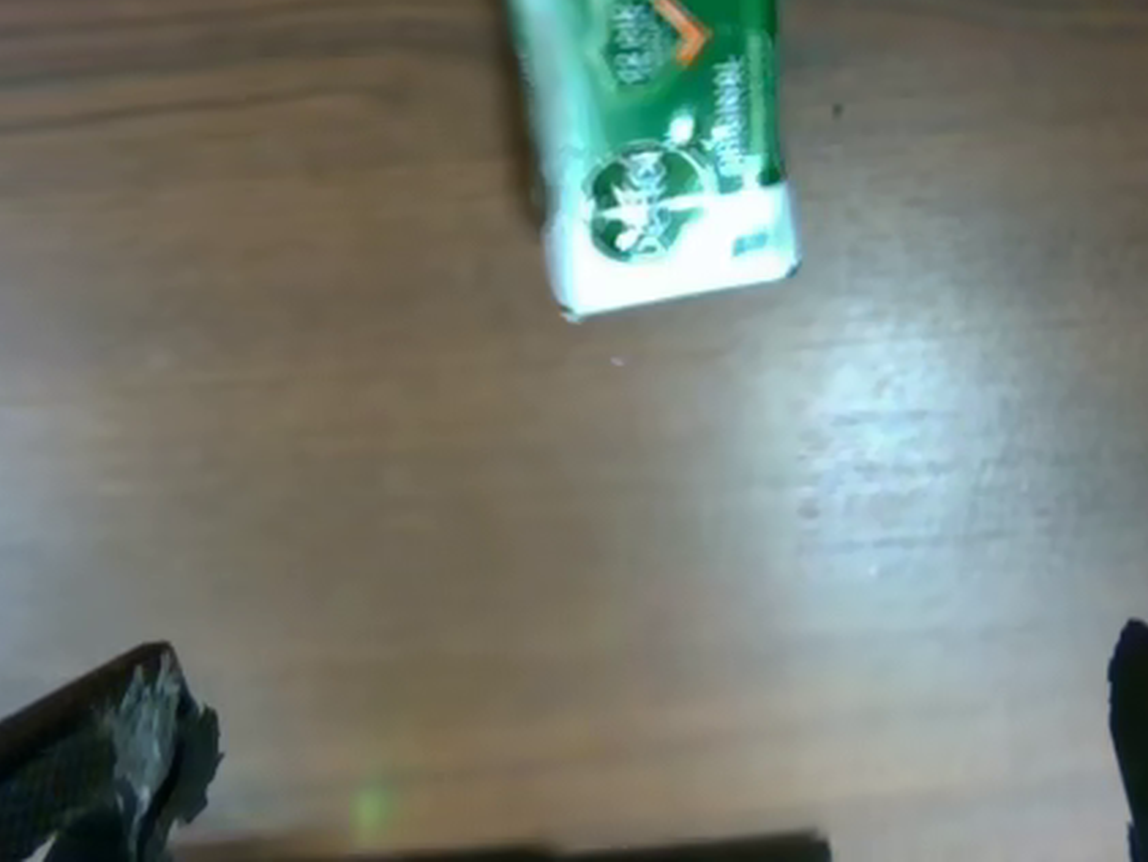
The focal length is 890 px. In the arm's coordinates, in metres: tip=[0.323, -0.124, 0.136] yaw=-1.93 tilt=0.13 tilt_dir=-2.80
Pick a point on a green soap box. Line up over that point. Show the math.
Green soap box: pixel (647, 110)
Spot straight below the gripper: (574, 267)
Error right in the image ≈ 0.015 m
Error up in the image ≈ 0.034 m
Image right, in the arm's axes = (cos(yaw), sin(yaw)) = (cos(-1.93), sin(-1.93)) = (-0.352, -0.936)
Image up, in the arm's axes = (-sin(yaw), cos(yaw)) = (0.936, -0.352)
Move = error right × image right + error up × image up = 0.015 × (-0.352, -0.936) + 0.034 × (0.936, -0.352) = (0.027, -0.026) m
Goal = tip + move = (0.323, -0.124) + (0.027, -0.026) = (0.350, -0.150) m
Length of the move = √(0.027² + (-0.026)²) = 0.037 m
Lined up before the move (within 0.02 m)? 0.037 ≥ 0.02, so no
